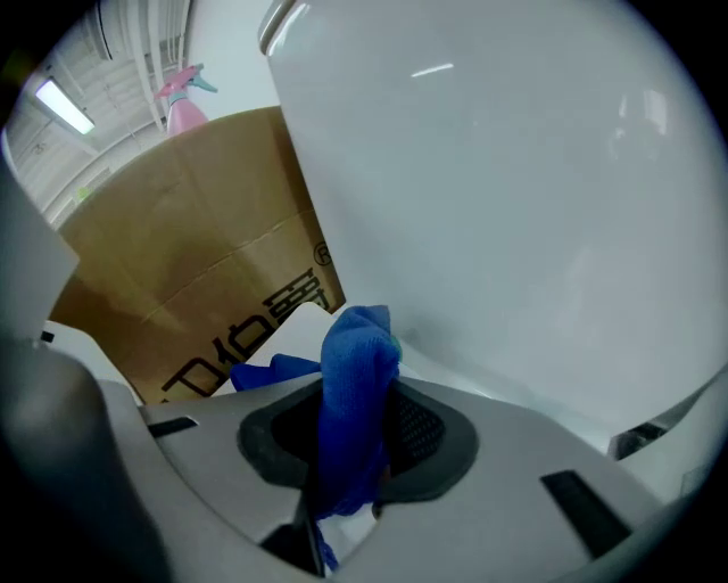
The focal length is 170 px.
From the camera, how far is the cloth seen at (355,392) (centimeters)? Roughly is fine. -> Maybe 8 centimeters.
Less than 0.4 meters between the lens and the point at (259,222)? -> yes
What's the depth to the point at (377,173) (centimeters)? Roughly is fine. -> That's 8 centimeters.
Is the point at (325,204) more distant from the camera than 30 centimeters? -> no
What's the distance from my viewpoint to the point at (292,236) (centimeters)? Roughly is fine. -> Looks like 20 centimeters.
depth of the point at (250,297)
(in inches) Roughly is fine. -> Depth: 7 inches.
